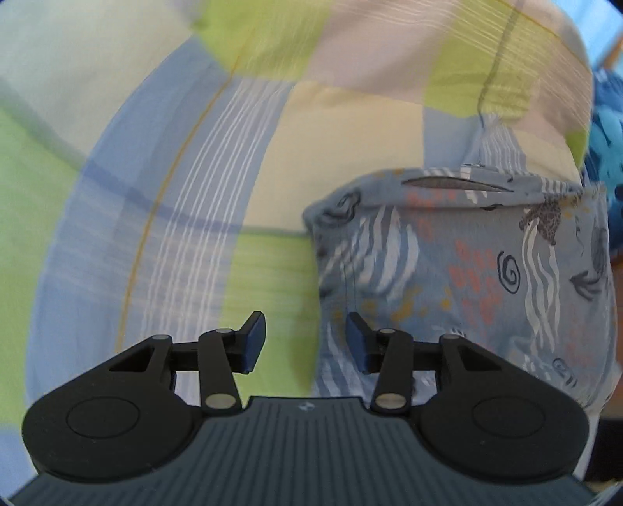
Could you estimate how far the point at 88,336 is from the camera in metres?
0.15

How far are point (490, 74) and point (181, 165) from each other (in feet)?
1.16

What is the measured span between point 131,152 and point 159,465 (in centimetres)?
22.2

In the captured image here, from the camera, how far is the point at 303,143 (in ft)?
0.87

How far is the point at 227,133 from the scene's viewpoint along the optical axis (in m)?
0.26

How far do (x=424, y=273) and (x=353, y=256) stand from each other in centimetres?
5.6

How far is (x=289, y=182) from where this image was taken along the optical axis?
0.831ft

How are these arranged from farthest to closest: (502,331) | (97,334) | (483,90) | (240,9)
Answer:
(483,90) > (240,9) > (502,331) > (97,334)

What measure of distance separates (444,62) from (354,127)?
136mm

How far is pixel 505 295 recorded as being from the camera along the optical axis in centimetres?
19.9

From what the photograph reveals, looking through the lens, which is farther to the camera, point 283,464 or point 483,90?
point 483,90

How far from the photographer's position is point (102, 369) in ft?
0.20

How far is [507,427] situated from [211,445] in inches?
2.33

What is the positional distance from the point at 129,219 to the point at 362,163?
209mm

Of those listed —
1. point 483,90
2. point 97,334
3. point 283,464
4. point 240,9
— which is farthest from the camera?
point 483,90

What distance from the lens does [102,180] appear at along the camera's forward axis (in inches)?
6.64

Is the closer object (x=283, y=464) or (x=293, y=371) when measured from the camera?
(x=283, y=464)

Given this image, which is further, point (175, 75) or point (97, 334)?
point (175, 75)

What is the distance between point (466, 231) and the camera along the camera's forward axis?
214 millimetres

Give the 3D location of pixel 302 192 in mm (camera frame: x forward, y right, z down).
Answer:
(250, -4, -48)

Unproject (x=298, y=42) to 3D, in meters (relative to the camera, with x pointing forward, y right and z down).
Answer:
(0.250, -0.009, -0.217)

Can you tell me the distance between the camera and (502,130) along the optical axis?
0.27 m

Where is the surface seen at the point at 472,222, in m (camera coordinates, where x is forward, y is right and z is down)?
(0.215, 0.139, -0.022)
